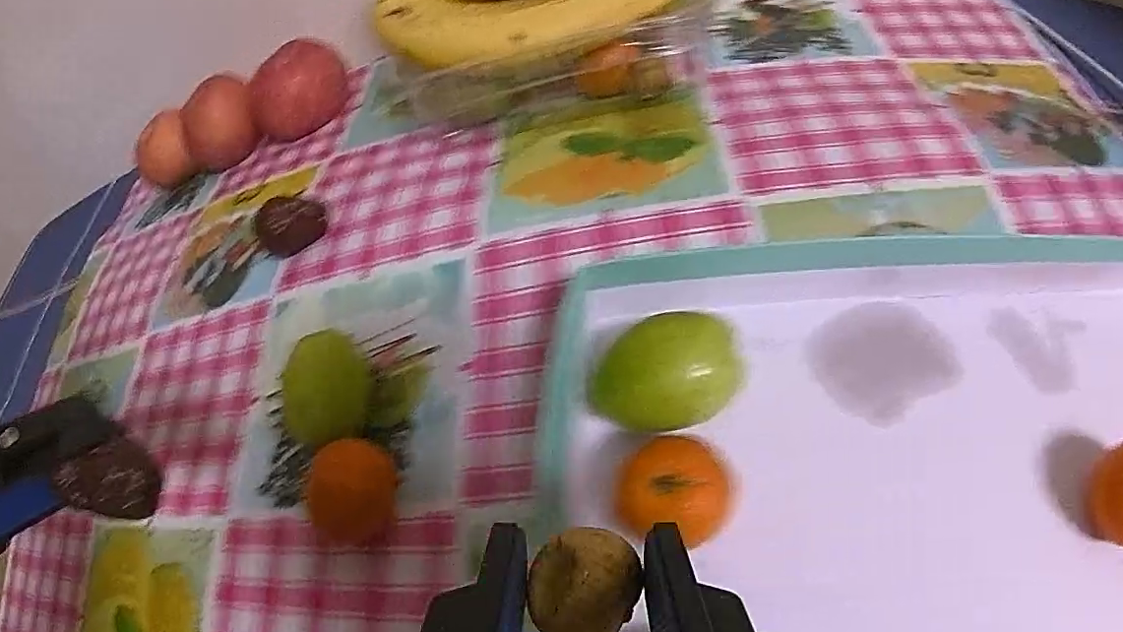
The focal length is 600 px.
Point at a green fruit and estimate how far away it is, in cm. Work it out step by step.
Location: (670, 373)
Edges: (590, 387), (738, 357)
Size in pixels = √((738 - 590)² + (387 - 357)²) = 151 px
Real size ≈ 4.9 cm
Distance from the camera = focal length · real size / size in pixels = 600 · 4.9 / 151 = 19.5 cm
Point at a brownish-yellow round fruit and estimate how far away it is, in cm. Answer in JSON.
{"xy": [583, 582], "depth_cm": 11.0}
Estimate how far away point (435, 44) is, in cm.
26.6
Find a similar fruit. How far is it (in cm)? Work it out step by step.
Location: (676, 480)
Edges: (619, 474), (729, 502)
Size in pixels = √((729 - 619)² + (502 - 474)²) = 114 px
Real size ≈ 3.3 cm
Distance from the camera = focal length · real size / size in pixels = 600 · 3.3 / 114 = 17.4 cm
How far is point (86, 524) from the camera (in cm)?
26.0
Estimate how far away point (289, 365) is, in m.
0.22
